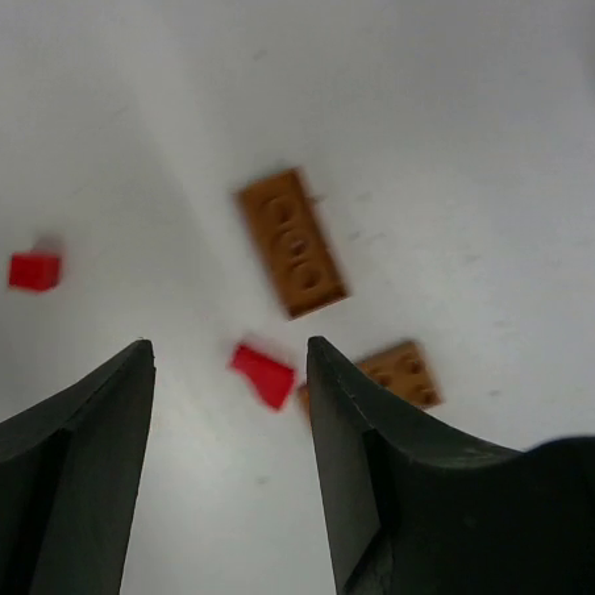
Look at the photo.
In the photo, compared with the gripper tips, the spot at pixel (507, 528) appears lower.
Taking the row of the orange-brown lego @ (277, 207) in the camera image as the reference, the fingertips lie below it.
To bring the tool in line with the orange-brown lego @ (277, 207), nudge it right.
